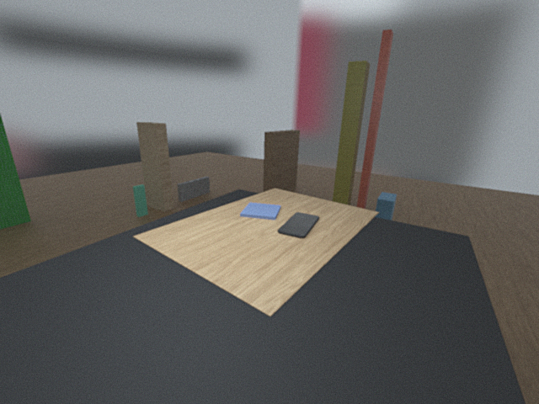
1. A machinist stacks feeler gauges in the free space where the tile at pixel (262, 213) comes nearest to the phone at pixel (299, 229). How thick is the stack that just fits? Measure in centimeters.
3.7
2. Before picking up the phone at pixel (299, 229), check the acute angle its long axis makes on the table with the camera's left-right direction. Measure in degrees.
65
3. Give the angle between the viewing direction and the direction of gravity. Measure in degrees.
71
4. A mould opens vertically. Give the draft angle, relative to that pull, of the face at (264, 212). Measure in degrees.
88
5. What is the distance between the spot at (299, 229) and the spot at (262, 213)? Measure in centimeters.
14.3
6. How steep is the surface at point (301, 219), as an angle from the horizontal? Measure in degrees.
0
